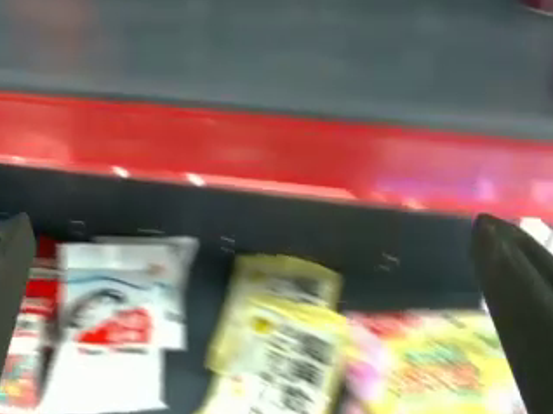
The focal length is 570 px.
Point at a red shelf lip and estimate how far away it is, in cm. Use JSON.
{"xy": [282, 155], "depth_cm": 30.0}
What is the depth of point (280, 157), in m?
0.300
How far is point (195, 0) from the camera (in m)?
0.419
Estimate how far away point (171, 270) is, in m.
0.728
